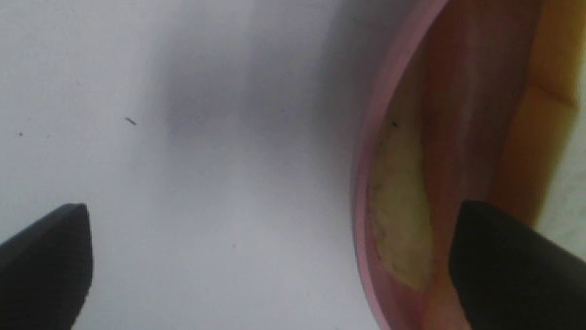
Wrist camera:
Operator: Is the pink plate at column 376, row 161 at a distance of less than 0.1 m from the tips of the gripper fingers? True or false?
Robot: true
